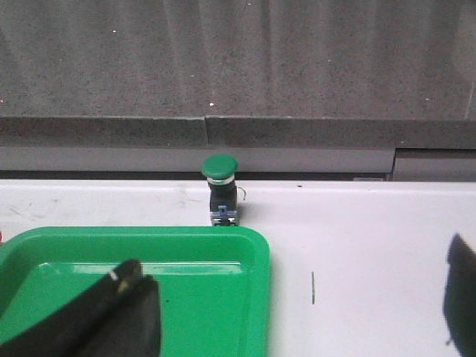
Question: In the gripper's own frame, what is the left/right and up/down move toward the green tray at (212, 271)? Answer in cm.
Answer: 8.2 cm left, 18.5 cm down

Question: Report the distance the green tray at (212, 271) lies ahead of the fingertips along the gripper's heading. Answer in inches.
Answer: roughly 11.2 in

